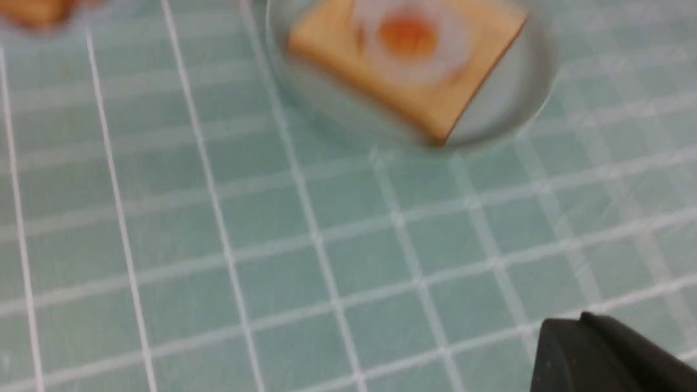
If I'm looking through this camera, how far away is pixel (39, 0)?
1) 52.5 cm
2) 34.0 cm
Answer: 2
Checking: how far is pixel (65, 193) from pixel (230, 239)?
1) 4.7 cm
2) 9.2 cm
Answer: 2
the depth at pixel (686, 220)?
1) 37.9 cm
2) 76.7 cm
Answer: 1
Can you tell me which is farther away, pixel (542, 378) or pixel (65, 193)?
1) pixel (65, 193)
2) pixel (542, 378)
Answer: 1
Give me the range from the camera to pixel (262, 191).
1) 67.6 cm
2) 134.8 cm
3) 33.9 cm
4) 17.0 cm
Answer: 3
